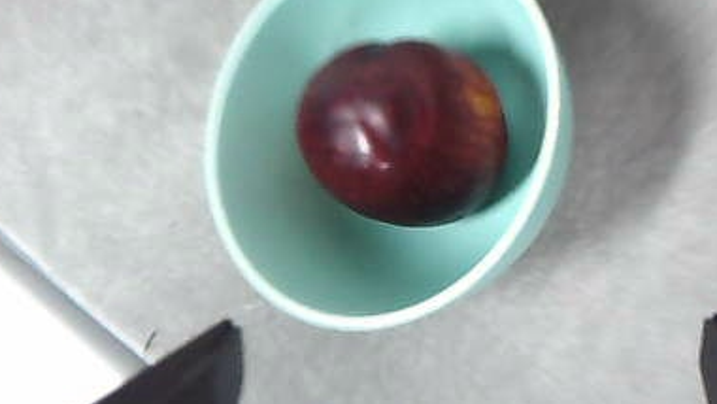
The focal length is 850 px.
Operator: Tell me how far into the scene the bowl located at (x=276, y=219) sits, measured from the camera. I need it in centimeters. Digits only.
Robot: 27.6
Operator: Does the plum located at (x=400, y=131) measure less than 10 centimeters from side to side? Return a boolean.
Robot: True
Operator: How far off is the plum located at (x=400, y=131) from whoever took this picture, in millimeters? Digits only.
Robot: 242
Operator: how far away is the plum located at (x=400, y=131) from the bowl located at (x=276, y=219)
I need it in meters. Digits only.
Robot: 0.062
